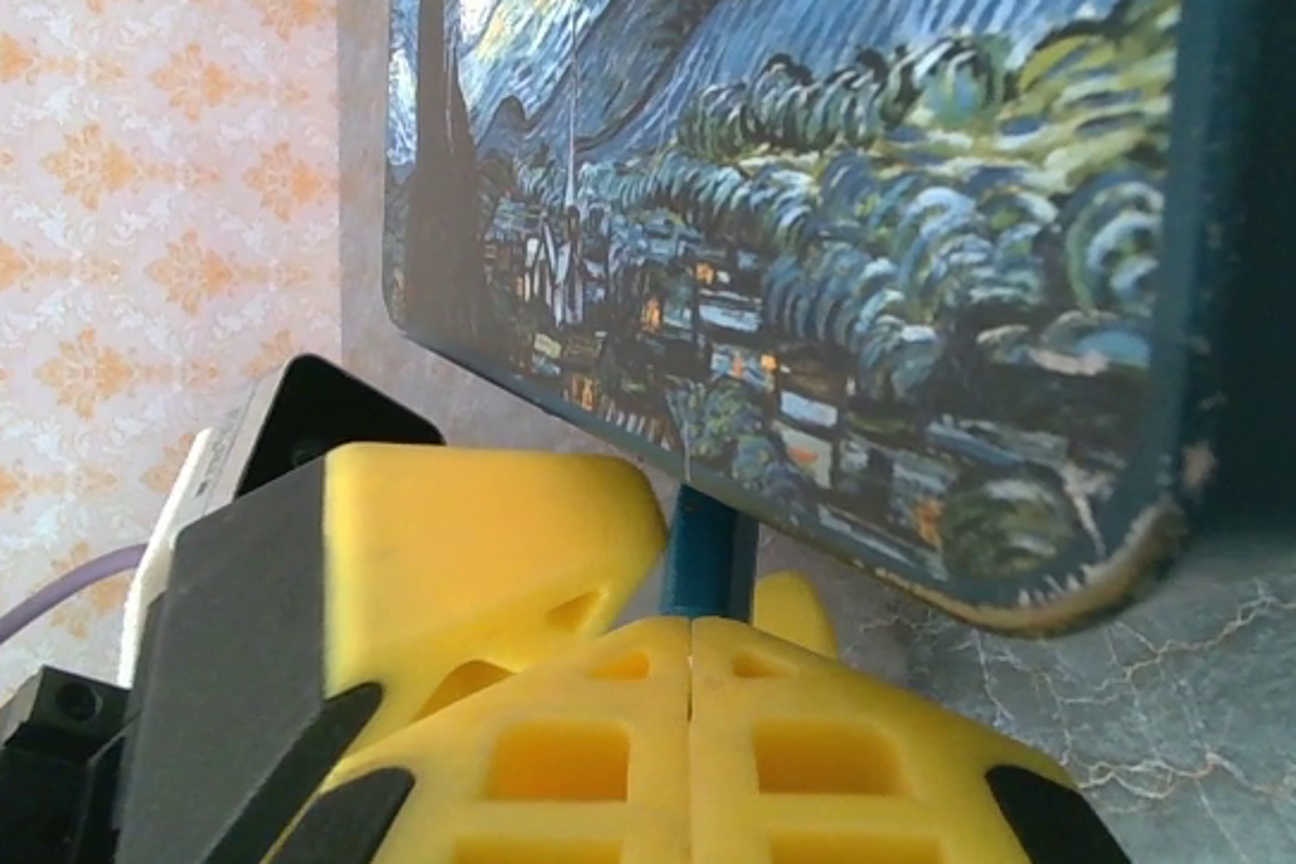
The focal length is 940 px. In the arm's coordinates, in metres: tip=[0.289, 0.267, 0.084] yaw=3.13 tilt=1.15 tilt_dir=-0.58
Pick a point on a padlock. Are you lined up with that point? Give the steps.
Padlock: pixel (707, 562)
Where the gripper would land, going straight down: (1143, 587)
Offset right in the image ≈ -0.006 m
Offset up in the image ≈ 0.008 m
Image right, in the arm's axes = (cos(yaw), sin(yaw)) = (cos(3.13), sin(3.13)) = (-1.000, 0.012)
Image up, in the arm's axes = (-sin(yaw), cos(yaw)) = (-0.012, -1.000)
Move = offset right * image right + offset up * image up = -0.006 * (-1.000, 0.012) + 0.008 * (-0.012, -1.000) = (0.006, -0.008) m
Target = tip + move = (0.289, 0.267) + (0.006, -0.008) = (0.295, 0.259) m
Length of the move = sqrt(0.006^2 + (-0.008)^2) = 0.010 m
Lined up (within 0.02 m)? 0.010 < 0.02, so yes
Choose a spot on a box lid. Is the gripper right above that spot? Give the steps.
Box lid: pixel (829, 153)
Where the gripper would land, going straight down: (1143, 587)
Offset right in the image ≈ 0.031 m, ignoring height (the point only appears left of the landing spot because of the viewpoint)
Offset up in the image ≈ 0.044 m
Image right, in the arm's axes = (cos(yaw), sin(yaw)) = (cos(3.13), sin(3.13)) = (-1.000, 0.012)
Image up, in the arm's axes = (-sin(yaw), cos(yaw)) = (-0.012, -1.000)
Move = offset right * image right + offset up * image up = 0.031 * (-1.000, 0.012) + 0.044 * (-0.012, -1.000) = (-0.032, -0.044) m
Target = tip + move = (0.289, 0.267) + (-0.032, -0.044) = (0.257, 0.223) m
Length of the move = sqrt((-0.032)^2 + (-0.044)^2) = 0.054 m
Lined up (within 0.02 m)? 0.054 >= 0.02, so no
